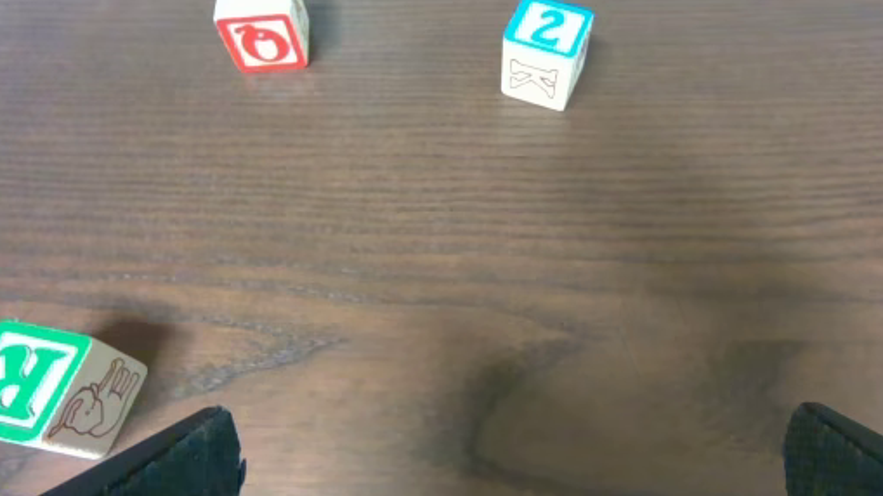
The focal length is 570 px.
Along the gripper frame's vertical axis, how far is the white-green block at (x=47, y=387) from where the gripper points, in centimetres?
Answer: down by 2.7cm
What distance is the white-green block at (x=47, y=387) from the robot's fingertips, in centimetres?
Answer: 13.5cm
